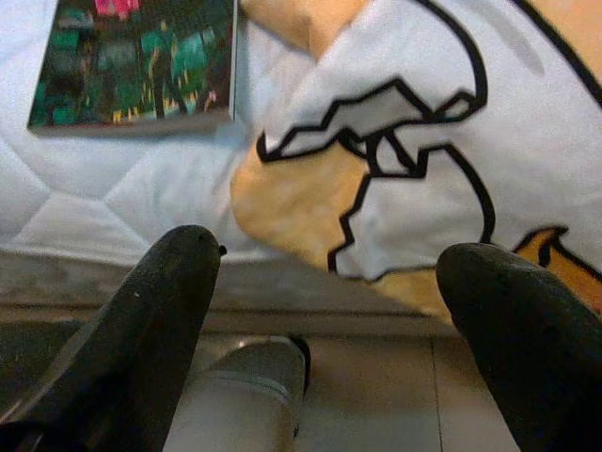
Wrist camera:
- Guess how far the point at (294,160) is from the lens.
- 24.3 cm
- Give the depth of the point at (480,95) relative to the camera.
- 20.6 cm
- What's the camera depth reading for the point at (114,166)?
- 27.6 cm
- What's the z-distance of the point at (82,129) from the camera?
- 26.3 cm
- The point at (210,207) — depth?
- 28.2 cm
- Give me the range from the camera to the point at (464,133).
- 21.5 cm
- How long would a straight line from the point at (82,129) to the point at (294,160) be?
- 14.9 cm
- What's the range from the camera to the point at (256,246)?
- 30.2 cm
